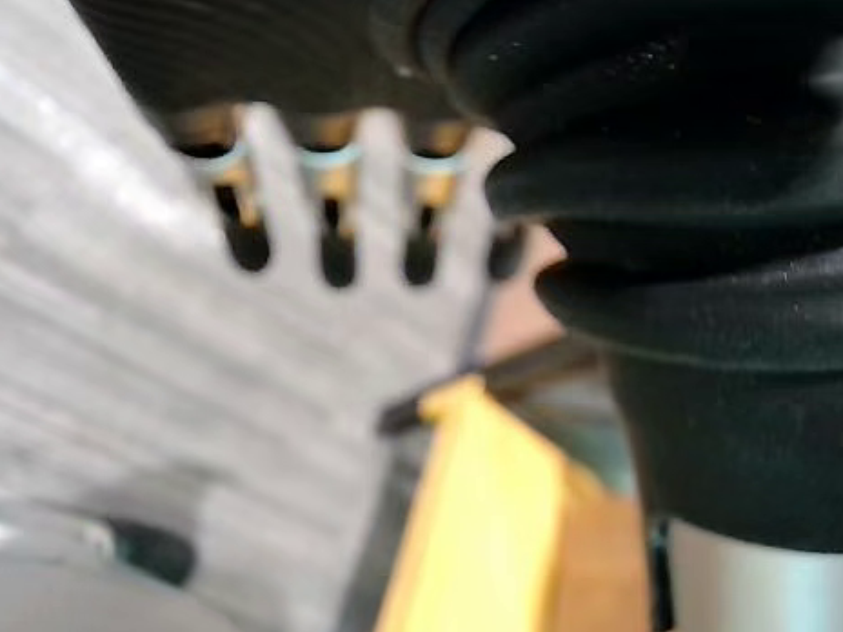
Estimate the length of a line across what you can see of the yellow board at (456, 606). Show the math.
Physical size: about 16.0 cm
Edges: (389, 590), (545, 627)
Size in pixels = sqrt((545 - 389)^2 + (627 - 590)^2) = 160 px
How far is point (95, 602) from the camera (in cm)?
11.9
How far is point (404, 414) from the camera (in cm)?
68.0
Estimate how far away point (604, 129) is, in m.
0.054
